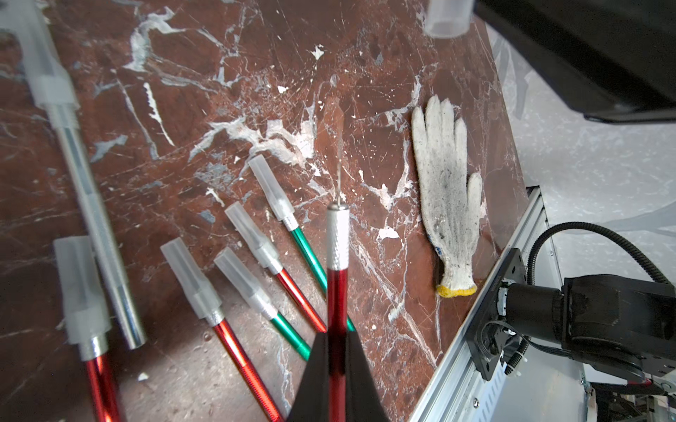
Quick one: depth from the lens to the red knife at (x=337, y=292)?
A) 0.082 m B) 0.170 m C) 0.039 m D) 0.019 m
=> A
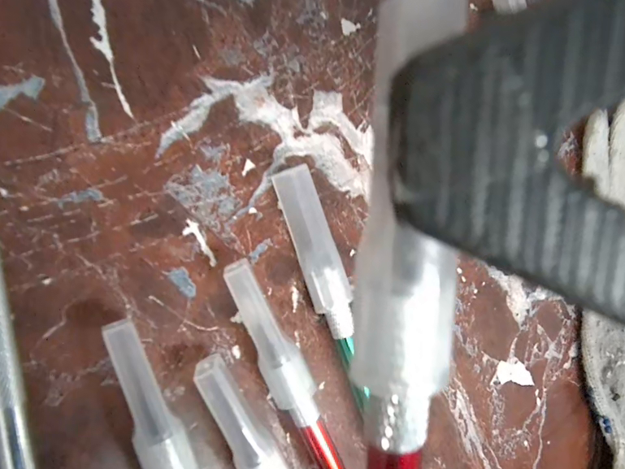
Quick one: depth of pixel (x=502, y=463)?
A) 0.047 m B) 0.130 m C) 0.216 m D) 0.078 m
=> C
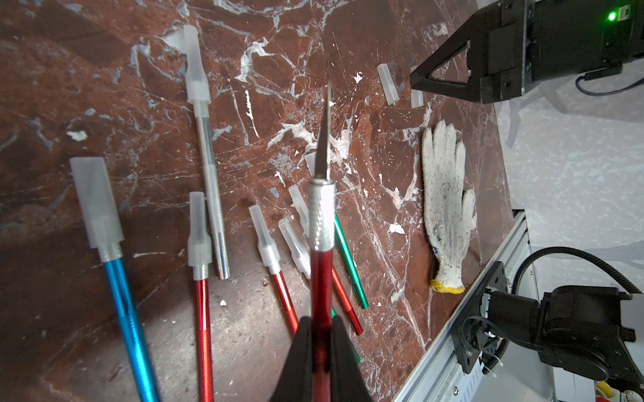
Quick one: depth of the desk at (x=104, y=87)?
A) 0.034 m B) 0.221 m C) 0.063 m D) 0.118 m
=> D
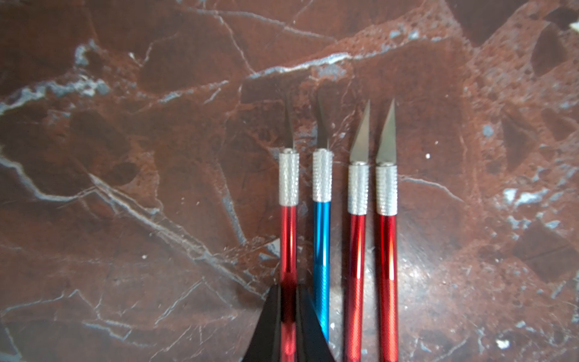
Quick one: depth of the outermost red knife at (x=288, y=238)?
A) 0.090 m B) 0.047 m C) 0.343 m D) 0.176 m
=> A
